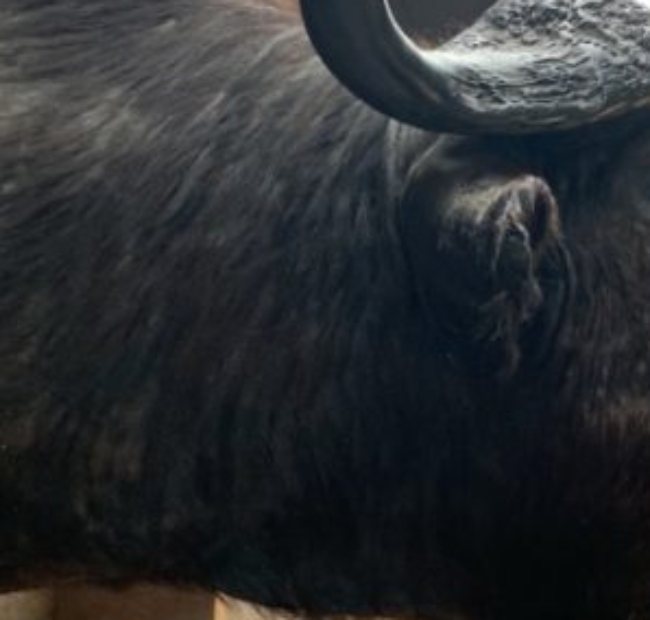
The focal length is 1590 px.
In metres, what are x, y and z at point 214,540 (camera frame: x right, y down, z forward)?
(-0.08, 0.17, 1.16)

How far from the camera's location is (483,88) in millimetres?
1079

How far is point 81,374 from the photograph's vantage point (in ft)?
3.81

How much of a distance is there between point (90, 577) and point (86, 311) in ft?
0.71

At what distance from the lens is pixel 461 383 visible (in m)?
1.13

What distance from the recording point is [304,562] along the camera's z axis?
3.83 ft

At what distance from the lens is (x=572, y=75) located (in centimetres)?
112

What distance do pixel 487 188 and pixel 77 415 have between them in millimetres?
338

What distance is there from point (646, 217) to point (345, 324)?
0.77 feet

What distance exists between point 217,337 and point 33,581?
10.5 inches

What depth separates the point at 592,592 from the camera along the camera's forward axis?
3.76 ft

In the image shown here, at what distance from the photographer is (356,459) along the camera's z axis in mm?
1137

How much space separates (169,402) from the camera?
1149mm

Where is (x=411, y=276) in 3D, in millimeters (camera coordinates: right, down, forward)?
(61, -24, 1132)

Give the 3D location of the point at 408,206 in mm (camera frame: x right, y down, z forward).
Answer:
(59, -72, 1114)

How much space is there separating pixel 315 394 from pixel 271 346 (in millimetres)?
47

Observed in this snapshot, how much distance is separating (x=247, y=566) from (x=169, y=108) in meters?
0.36

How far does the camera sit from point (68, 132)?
1.24 meters
